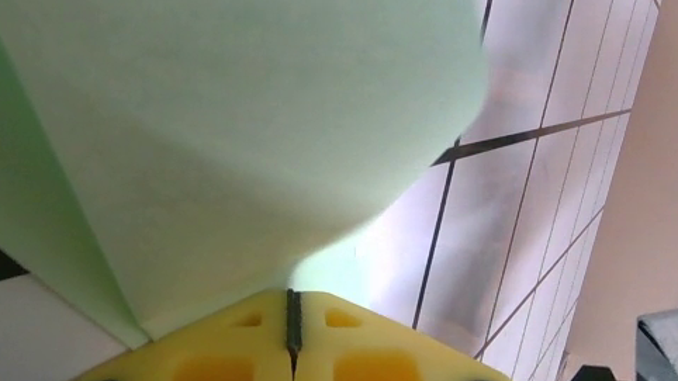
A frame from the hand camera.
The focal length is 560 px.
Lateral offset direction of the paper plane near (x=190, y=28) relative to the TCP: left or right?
left
